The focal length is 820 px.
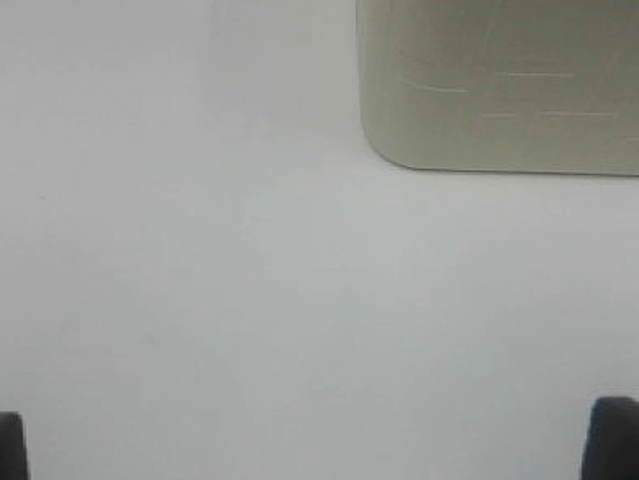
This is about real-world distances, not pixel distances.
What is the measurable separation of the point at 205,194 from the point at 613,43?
20.0 centimetres

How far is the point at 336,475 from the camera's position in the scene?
0.336m

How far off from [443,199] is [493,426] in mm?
122

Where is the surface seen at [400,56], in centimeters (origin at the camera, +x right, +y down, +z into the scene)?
(3.5, -8.0, 35.8)

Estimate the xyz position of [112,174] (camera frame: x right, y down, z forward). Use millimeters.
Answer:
(-106, -34, 418)

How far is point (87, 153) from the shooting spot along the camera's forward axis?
425 mm

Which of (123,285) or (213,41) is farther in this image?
(213,41)

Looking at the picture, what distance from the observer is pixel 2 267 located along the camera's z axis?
1.257 feet

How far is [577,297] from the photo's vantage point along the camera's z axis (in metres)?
0.391

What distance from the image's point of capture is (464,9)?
0.326 metres

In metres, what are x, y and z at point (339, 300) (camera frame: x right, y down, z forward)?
(0.010, 0.028, 0.383)

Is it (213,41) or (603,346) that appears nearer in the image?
(603,346)

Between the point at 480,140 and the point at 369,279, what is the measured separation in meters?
0.087

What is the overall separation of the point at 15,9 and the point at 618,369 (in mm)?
384

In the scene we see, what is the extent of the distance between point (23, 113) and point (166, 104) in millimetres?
75

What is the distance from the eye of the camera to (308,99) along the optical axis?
1.492 feet

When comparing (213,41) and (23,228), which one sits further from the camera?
(213,41)

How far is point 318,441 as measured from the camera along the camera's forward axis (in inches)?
13.54

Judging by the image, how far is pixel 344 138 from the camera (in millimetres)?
440

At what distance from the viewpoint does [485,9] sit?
326 millimetres

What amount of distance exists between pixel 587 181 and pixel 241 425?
0.221 meters
